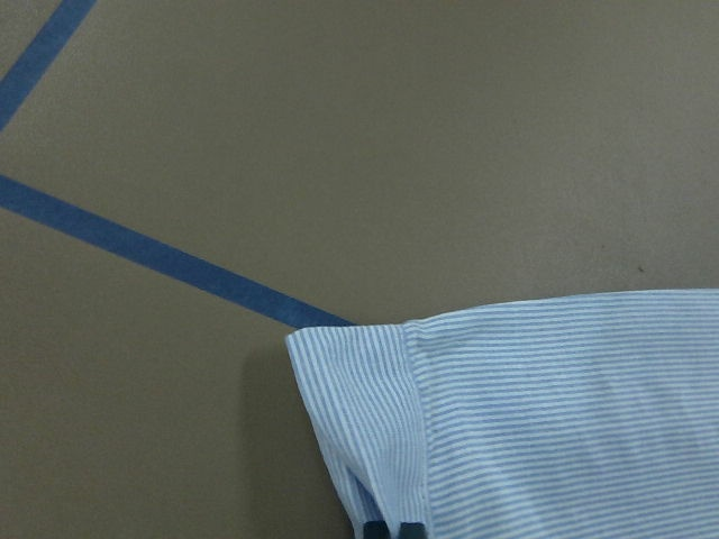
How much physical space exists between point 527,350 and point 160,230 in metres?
0.143

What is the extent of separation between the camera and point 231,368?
174 millimetres

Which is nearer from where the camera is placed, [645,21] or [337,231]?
[337,231]

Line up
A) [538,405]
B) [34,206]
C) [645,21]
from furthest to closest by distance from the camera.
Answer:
[645,21] → [538,405] → [34,206]

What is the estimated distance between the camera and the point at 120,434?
0.523 feet

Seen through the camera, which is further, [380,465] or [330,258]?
[330,258]

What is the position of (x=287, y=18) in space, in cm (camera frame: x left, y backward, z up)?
(3.1, -22.1, 10.7)

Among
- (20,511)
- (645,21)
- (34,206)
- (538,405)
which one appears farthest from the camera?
(645,21)

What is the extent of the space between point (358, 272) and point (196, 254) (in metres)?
0.059

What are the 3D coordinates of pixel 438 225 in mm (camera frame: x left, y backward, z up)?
(-32, -212, 19)

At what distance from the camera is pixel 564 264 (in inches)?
8.80

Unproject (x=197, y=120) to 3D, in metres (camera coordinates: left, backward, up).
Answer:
(0.061, -0.196, 0.057)

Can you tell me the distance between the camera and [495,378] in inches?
7.66

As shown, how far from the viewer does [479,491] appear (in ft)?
0.579

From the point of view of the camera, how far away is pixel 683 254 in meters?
0.245

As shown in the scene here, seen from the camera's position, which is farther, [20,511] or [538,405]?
[538,405]

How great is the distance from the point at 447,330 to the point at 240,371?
75mm

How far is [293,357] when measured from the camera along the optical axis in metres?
0.174

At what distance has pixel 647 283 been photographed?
0.766 ft

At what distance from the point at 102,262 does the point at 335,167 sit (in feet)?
0.298

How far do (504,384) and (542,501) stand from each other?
4.2 centimetres

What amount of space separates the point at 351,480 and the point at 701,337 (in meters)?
0.172

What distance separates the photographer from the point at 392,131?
219 millimetres
